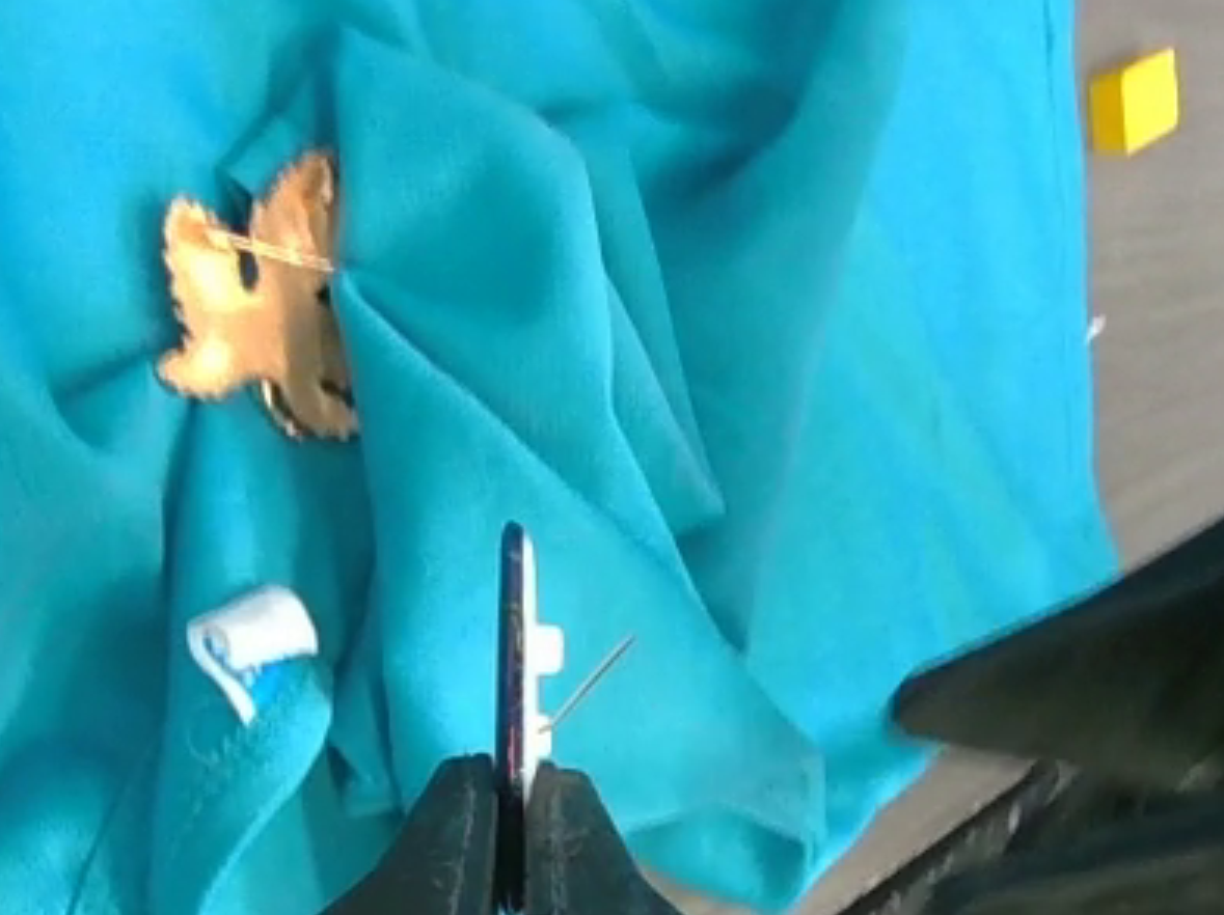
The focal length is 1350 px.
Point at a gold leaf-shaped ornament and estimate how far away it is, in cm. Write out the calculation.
Pixel: (260, 312)
Edges: (174, 307), (329, 295)
Apparent size = √((329 − 174)² + (307 − 295)²) = 155 px
True size ≈ 2.6 cm
Distance = focal length × true size ÷ apparent size = 1350 × 2.6 ÷ 155 = 22.6 cm
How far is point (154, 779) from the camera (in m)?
0.198
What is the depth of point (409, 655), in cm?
20.7
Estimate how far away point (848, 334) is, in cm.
36.1
